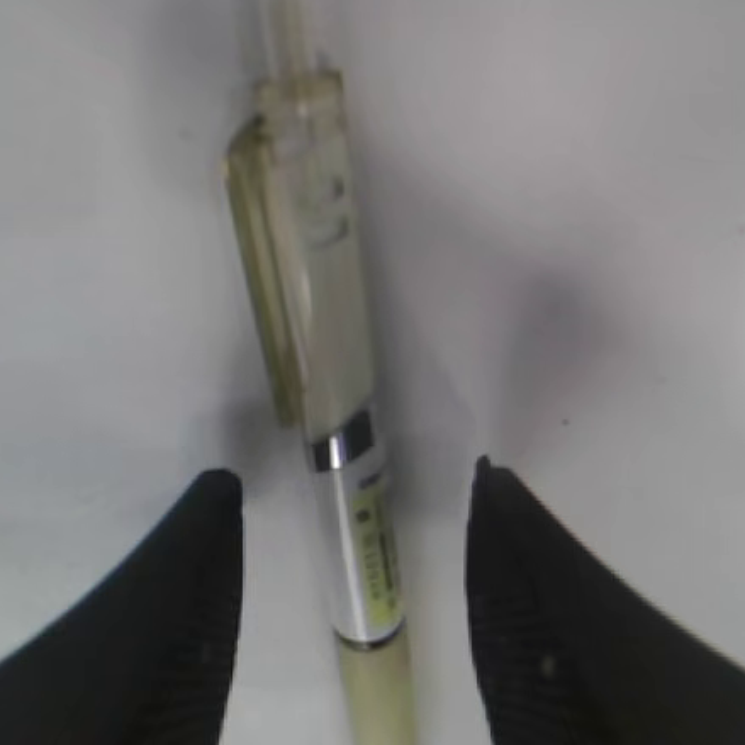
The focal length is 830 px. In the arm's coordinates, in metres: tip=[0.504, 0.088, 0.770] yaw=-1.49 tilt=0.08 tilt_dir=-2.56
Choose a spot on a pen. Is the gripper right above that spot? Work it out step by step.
Pen: at (336, 442)
Spot straight below the gripper: (356, 529)
Error right in the picture ≈ -0.004 m
Error up in the picture ≈ 0.015 m
Picture right, in the arm's axes = (cos(yaw), sin(yaw)) = (cos(-1.49), sin(-1.49)) = (0.081, -0.997)
Picture up, in the arm's axes = (-sin(yaw), cos(yaw)) = (0.997, 0.081)
Move = error right × picture right + error up × picture up = -0.004 × (0.081, -0.997) + 0.015 × (0.997, 0.081) = (0.015, 0.005) m
Target = tip + move = (0.504, 0.088) + (0.015, 0.005) = (0.519, 0.093) m
Length of the move = √(0.015² + 0.005²) = 0.016 m
Lined up (within 0.02 m)? 0.016 < 0.02, so yes
